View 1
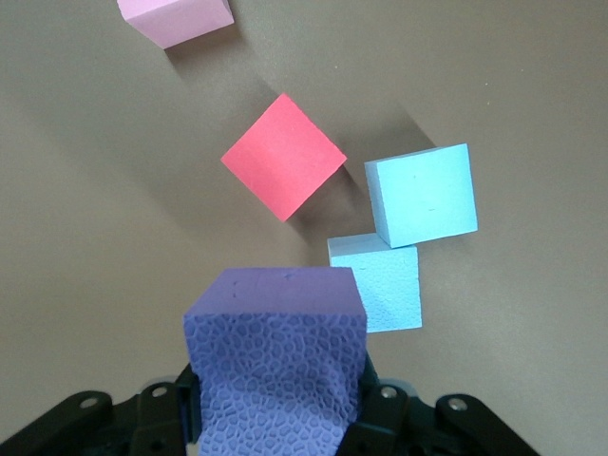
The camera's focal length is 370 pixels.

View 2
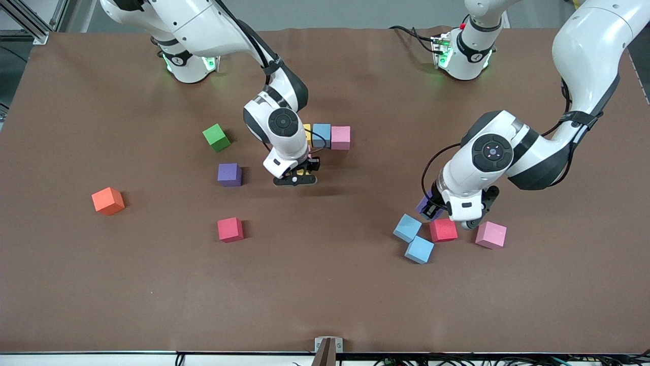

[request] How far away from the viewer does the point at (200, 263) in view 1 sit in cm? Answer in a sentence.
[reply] The estimated depth of the point at (200, 263) in view 1 from the camera is 32.0 cm.
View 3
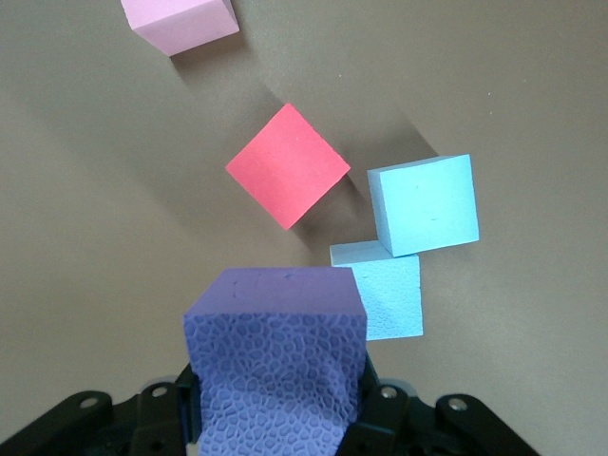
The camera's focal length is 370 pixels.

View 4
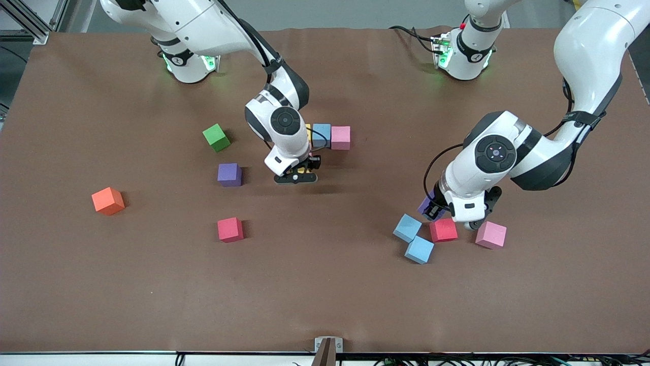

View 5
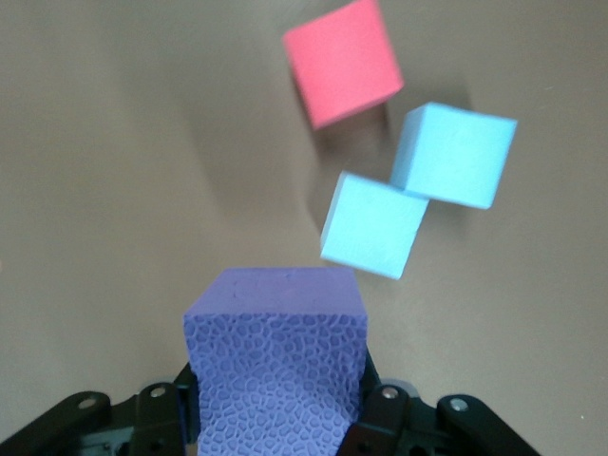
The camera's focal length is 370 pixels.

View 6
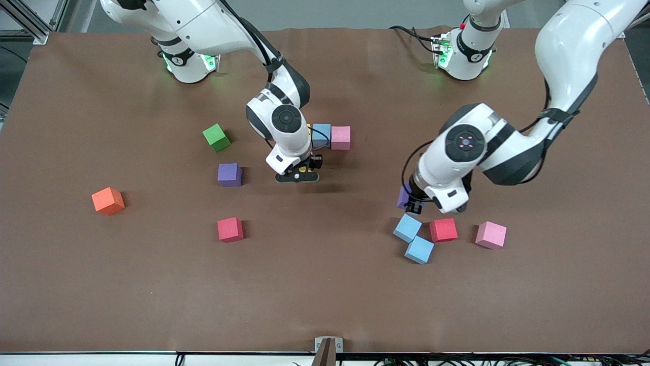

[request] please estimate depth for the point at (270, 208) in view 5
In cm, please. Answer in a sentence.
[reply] From the look of it, the point at (270, 208) in view 5 is 31.8 cm from the camera.
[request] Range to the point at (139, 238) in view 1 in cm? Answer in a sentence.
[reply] In camera coordinates, the point at (139, 238) in view 1 has a depth of 31.7 cm.
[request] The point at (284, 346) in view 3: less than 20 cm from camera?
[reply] yes
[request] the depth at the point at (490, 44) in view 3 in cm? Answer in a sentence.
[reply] The distance from the camera to the point at (490, 44) in view 3 comes out to 28.6 cm.
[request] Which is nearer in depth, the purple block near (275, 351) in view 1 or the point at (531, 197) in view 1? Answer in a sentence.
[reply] Between the purple block near (275, 351) in view 1 and the point at (531, 197) in view 1, the one that comes first in depth is the purple block near (275, 351) in view 1.
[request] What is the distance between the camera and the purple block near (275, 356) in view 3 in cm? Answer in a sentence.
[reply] The purple block near (275, 356) in view 3 lies at roughly 12.6 cm from the camera.
